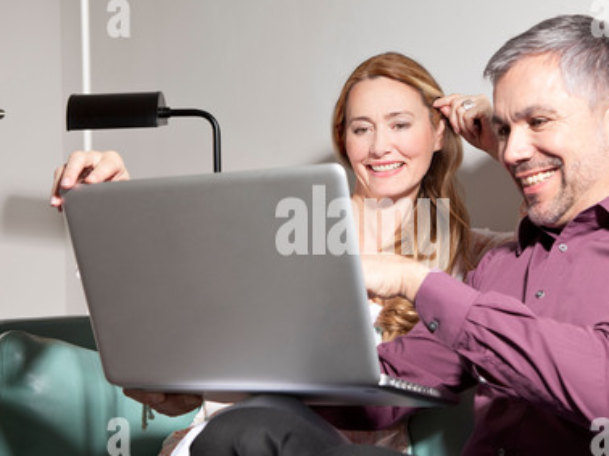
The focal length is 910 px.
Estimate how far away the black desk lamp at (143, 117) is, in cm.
189.2
